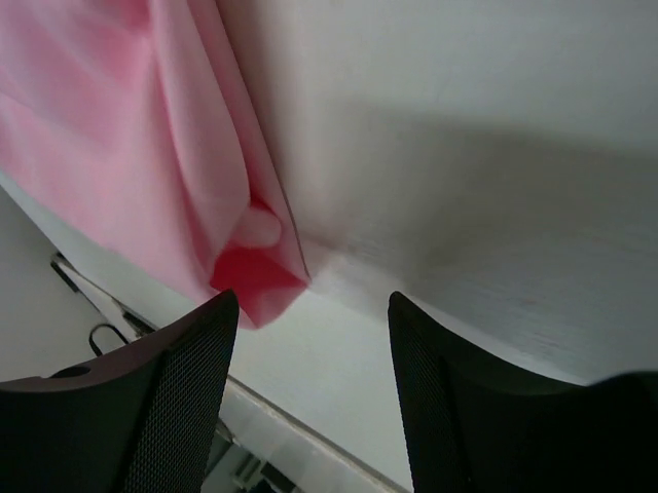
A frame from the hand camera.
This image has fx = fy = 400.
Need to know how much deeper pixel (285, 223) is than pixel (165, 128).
approximately 0.045 m

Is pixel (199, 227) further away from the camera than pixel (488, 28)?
yes

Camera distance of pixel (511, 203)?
approximately 0.102 m

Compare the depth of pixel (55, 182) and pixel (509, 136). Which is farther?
pixel (55, 182)

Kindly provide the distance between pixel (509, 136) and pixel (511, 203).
approximately 0.019 m

